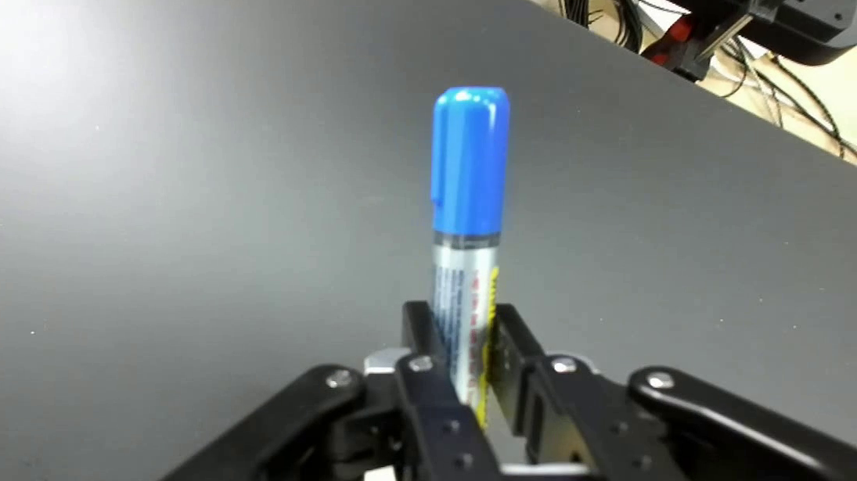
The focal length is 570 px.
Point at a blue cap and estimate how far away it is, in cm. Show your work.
Position in the image: (472, 107)
Edges: (466, 234), (472, 86)
Apparent span = sqrt((472 - 466)**2 + (234 - 86)**2) = 148 px
Physical span ~ 3.7 cm
Distance from the camera = focal length * physical span / apparent span = 570 * 3.7 / 148 = 14.2 cm
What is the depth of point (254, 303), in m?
0.341
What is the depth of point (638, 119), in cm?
38.7
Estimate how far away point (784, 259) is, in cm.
37.3
